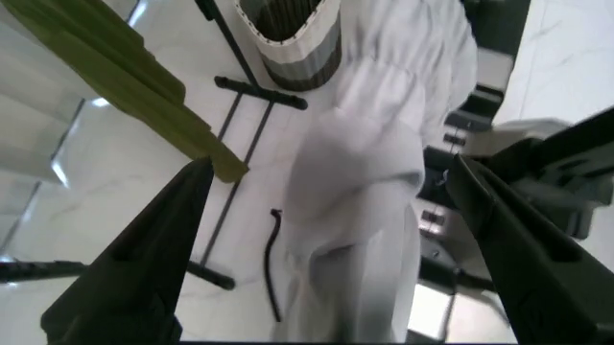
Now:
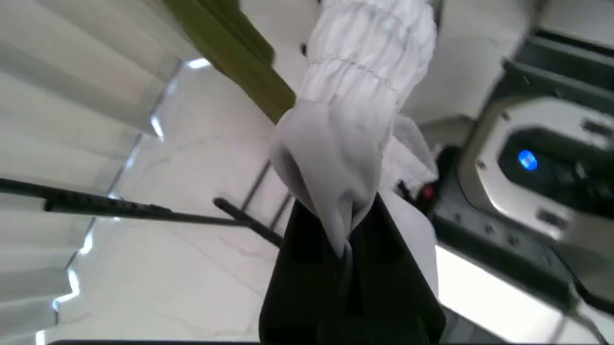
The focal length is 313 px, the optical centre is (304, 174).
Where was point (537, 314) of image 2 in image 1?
[431, 301]
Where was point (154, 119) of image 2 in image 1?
[56, 163]
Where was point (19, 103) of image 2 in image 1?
out of view
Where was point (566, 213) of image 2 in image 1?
[442, 211]
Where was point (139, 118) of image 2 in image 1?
[36, 165]
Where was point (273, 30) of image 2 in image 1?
[184, 63]
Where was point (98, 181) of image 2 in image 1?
out of view
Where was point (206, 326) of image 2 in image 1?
out of view
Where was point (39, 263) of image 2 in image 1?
out of view
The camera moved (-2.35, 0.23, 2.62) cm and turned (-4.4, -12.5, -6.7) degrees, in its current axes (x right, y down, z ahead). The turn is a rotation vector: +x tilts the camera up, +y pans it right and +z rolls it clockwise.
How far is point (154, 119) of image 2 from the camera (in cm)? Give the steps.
Match in image 1: (56, 163)
Lens distortion: small
With the camera's turn undone = (56, 163) rotated by (4.4, 12.5, 6.7) degrees = (154, 120)
Parallax in y = 120 - 119 = 1 px, too small to triangulate
Estimated depth ~ 147.5 cm
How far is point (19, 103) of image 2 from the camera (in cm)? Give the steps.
Match in image 1: out of view, so can't triangulate
Estimated depth ~ 101.8 cm
